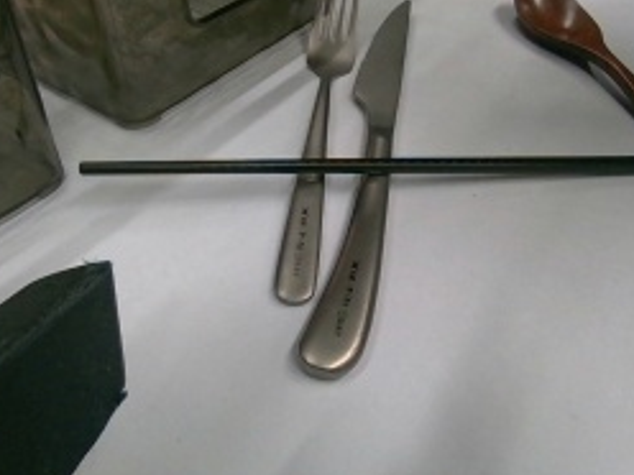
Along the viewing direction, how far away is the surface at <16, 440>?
~2.4 in

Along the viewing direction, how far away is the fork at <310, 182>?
~8.2 in

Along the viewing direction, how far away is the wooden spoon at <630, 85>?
~10.2 in

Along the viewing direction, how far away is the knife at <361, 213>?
~7.8 in

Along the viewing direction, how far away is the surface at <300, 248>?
~7.4 in

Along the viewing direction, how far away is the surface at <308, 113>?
~9.5 in

